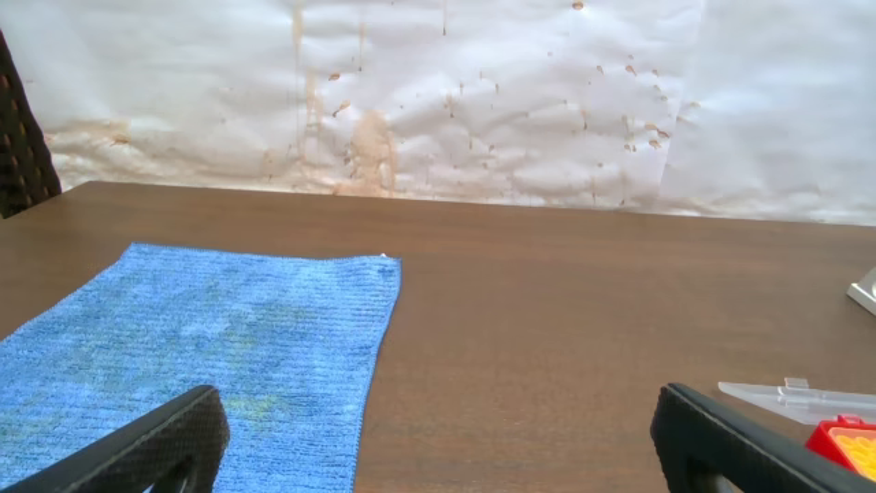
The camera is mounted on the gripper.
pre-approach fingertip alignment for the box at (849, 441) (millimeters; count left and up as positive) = -223, -128
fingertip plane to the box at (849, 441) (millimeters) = 113
